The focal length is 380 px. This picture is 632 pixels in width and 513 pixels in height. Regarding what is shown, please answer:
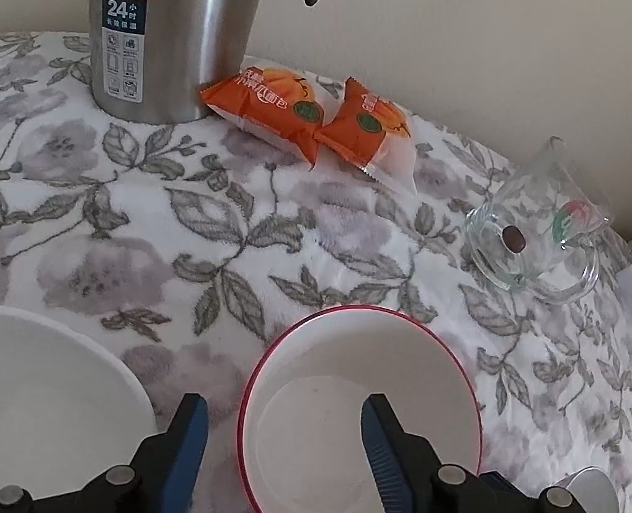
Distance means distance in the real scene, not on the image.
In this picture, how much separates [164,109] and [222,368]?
7.62 inches

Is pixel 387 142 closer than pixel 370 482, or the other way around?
pixel 370 482

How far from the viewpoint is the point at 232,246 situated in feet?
0.743

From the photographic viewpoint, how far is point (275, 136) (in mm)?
271

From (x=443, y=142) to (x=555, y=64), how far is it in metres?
0.186

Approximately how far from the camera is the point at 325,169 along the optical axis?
11.29 inches

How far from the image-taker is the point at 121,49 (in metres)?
0.206

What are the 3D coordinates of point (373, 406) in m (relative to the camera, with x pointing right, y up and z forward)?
(0.018, -0.044, 0.107)

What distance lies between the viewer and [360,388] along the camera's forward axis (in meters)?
0.208

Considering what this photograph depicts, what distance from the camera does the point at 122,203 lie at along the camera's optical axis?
0.706 feet

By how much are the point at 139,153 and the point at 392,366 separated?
0.216m

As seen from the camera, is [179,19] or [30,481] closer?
[30,481]

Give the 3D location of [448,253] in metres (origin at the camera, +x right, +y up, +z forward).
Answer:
(0.104, 0.004, 0.287)

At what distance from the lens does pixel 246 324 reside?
20.5cm

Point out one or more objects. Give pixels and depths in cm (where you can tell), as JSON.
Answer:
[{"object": "red-rimmed white bowl", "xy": [353, 441]}, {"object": "plain white bowl", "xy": [28, 425], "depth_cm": 13.5}]

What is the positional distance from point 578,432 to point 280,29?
1.564ft

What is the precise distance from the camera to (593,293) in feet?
1.191
